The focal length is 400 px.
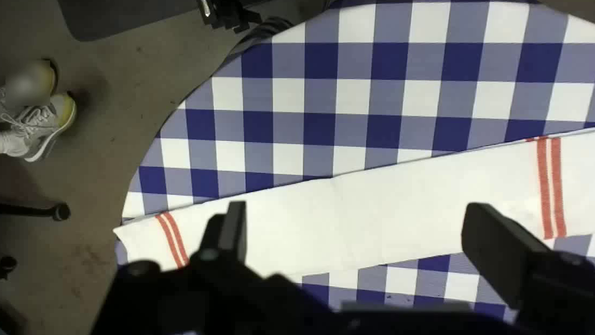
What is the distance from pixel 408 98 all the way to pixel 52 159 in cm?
151.5

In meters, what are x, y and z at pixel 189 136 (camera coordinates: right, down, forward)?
(-0.155, -0.044, 0.562)

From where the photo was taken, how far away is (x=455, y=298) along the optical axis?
1.912 ft

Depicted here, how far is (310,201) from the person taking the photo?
56.0 centimetres

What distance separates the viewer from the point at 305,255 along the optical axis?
591 mm

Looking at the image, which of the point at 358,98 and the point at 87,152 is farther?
the point at 87,152

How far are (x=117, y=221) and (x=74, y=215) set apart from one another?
0.654ft

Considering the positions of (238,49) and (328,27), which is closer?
(328,27)

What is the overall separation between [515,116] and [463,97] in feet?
0.21

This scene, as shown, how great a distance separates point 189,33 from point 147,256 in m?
0.89

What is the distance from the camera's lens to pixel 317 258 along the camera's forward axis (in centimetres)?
58.9

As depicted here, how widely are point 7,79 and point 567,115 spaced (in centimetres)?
161.4

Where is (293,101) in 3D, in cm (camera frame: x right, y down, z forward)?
(-0.5, -8.7, 52.2)

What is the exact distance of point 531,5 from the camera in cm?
45.1

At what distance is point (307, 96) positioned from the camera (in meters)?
0.52

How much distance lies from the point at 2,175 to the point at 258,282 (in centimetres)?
191.7

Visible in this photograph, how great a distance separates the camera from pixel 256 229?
58.8 centimetres

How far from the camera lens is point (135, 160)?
147.6 centimetres

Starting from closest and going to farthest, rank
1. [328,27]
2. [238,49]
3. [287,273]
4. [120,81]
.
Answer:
[328,27] < [238,49] < [287,273] < [120,81]

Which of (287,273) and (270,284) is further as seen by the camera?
(287,273)

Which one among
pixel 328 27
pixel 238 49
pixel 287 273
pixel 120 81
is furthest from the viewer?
pixel 120 81

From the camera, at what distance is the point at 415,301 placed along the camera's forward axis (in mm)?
593

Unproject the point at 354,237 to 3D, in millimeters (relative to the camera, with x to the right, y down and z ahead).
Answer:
(81, 100, 570)
